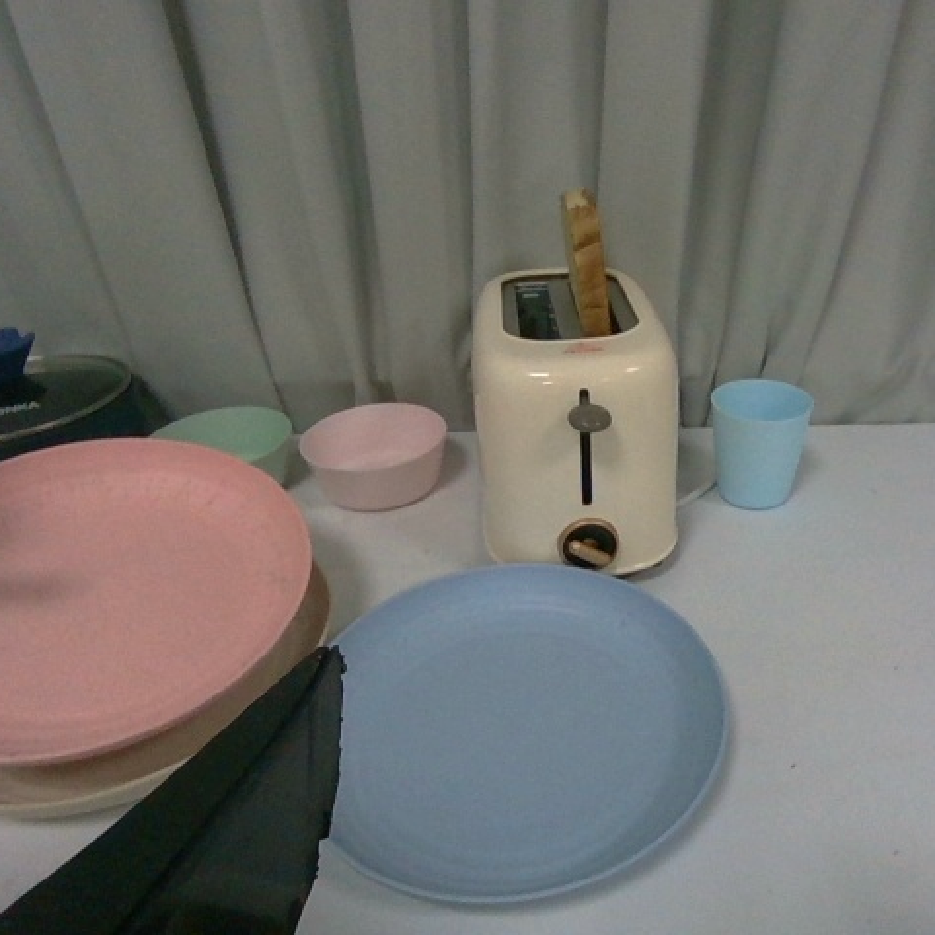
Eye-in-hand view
For the beige plate @ column 73, row 787 to come late in a sideways sweep across the picture, which side should the sweep start on, left or right? right
With the camera turning leftward, would whatever is at the centre of the current view leave the shot later or earlier than the beige plate @ column 73, row 787? earlier
